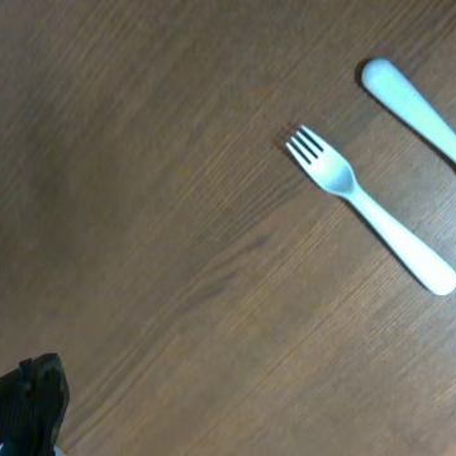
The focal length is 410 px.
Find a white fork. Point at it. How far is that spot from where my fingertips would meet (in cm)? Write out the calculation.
Where the fingertips would meet: at (264, 377), depth ≈ 9.5 cm
White fork: at (326, 166), depth ≈ 29.2 cm
Forward = object depth - fingertip depth = 29.2 - 9.5 = 19.7 cm
Right of the fingertips ≈ 4.4 cm
Down from the fingertips ≈ -7.7 cm
Distance = sqrt(forward^2 + right^2 + down^2) = sqrt(19.7^2 + 4.4^2 + (-7.7)^2) = 21.6 cm
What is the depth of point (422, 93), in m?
0.284
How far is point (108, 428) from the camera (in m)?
0.345
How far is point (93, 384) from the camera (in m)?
0.339
